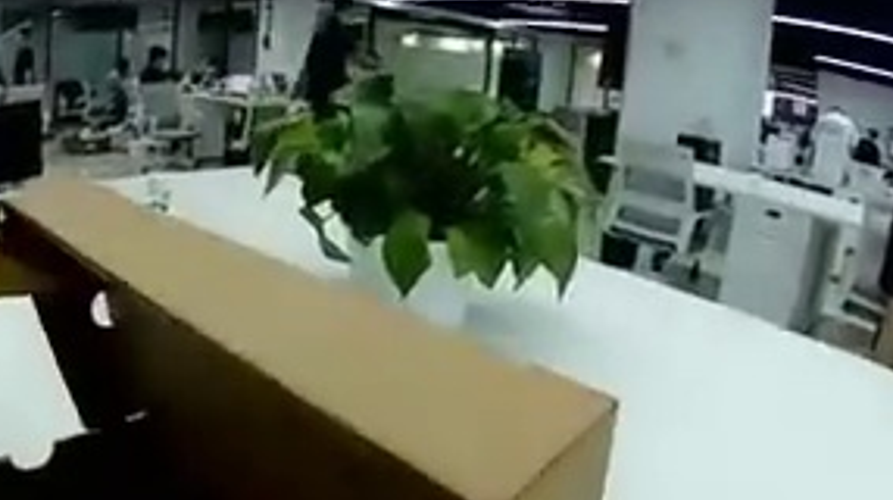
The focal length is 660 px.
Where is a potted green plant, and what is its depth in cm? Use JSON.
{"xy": [444, 182], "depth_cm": 63.4}
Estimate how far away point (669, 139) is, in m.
5.063
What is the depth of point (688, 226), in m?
3.008
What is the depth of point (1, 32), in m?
5.385
